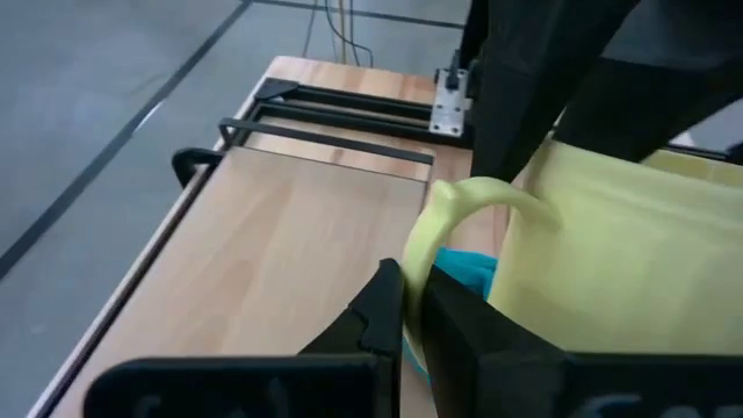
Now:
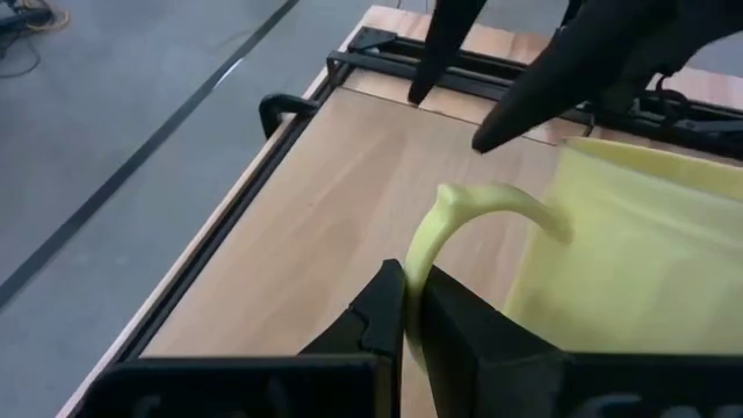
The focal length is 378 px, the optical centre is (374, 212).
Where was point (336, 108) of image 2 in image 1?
[233, 165]
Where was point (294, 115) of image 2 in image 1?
[206, 166]
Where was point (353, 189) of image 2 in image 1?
[248, 236]
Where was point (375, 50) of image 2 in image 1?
[279, 99]
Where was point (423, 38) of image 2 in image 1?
[323, 85]
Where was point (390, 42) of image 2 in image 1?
[293, 90]
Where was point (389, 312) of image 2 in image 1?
on the gripper
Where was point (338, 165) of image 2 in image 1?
[234, 216]
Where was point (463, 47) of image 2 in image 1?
[360, 90]
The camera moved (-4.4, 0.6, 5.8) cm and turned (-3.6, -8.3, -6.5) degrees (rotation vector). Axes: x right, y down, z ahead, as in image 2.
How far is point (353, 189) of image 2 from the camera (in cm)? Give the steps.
Same point in image 1: (248, 236)
Lens distortion: small
Without the rotation = (248, 236) rotated by (3.6, 8.3, 6.5) degrees = (306, 201)
Shift in x = 306 − 353 = -47 px
Pixels from centre = 306 − 374 = -68 px
Depth = (focal length × move right − pixels from centre × move ahead) ÷ shift = (378 × (-4.4) − (-68) × 5.8) ÷ (-47) = (-1663.2 − (-394.4)) ÷ (-47) = -1268.8 ÷ (-47) = 27.0 cm
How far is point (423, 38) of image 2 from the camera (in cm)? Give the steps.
Same point in image 1: (323, 85)
Lens distortion: small
Without the rotation = (323, 85) rotated by (3.6, 8.3, 6.5) degrees = (394, 57)
Shift in x = 394 − 423 = -29 px
Pixels from centre = 394 − 374 = 20 px
Depth = (focal length × move right − pixels from centre × move ahead) ÷ shift = (378 × (-4.4) − 20 × 5.8) ÷ (-29) = (-1663.2 − 116) ÷ (-29) = -1779.2 ÷ (-29) = 61.4 cm
